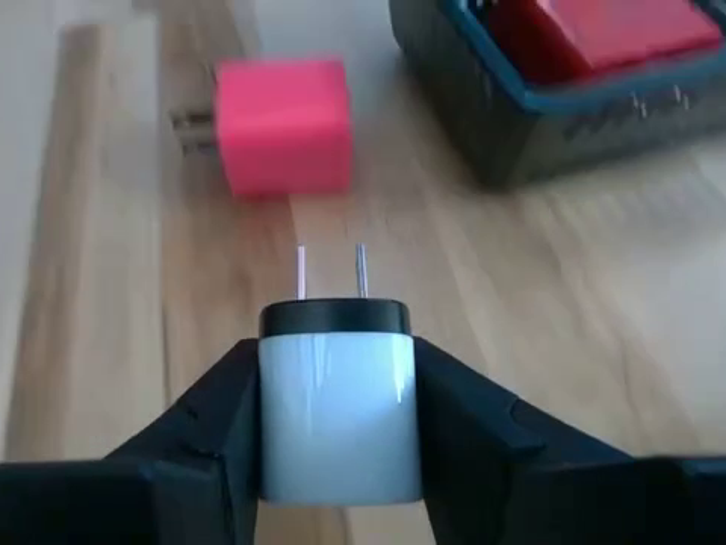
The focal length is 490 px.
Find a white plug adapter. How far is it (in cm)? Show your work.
Position in the image: (339, 432)
Edge pixels: (334, 298), (342, 504)
Size in pixels = sqrt((342 - 334)^2 + (504 - 298)^2) = 206 px
Physical size: about 3.3 cm
Depth = focal length * physical size / size in pixels = 490 * 3.3 / 206 = 7.8 cm
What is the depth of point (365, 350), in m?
0.082
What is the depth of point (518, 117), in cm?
11.3
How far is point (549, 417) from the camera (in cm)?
6.9
